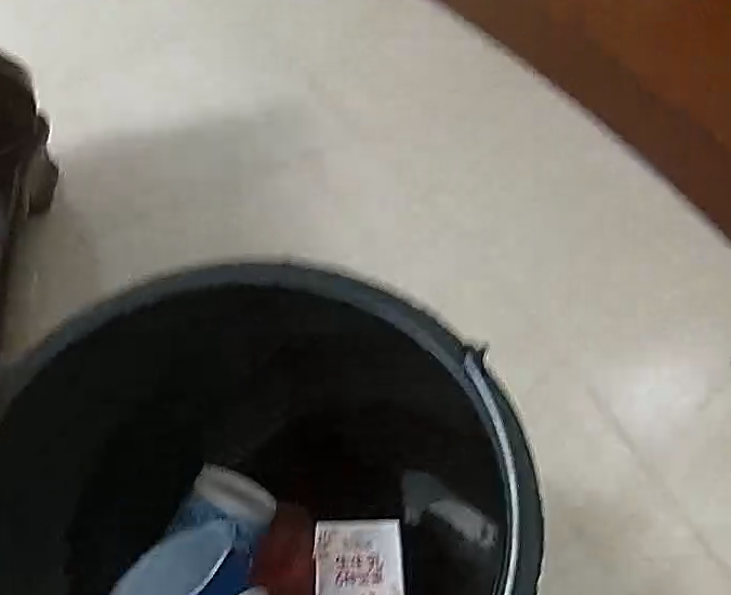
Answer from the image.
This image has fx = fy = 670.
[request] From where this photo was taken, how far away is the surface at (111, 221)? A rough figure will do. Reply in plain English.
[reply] The estimated depth of the surface at (111, 221) from the camera is 0.70 meters.
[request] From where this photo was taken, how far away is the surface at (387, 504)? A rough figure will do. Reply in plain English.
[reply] The estimated depth of the surface at (387, 504) from the camera is 0.38 meters.
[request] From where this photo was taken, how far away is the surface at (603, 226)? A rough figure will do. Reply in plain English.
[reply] The estimated depth of the surface at (603, 226) from the camera is 0.67 meters.
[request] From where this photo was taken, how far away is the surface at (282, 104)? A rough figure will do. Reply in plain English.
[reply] The estimated depth of the surface at (282, 104) from the camera is 0.83 meters.
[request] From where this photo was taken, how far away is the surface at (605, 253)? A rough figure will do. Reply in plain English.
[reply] The estimated depth of the surface at (605, 253) from the camera is 0.65 meters.
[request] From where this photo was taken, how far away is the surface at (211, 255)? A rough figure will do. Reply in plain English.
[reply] The estimated depth of the surface at (211, 255) from the camera is 0.65 meters.
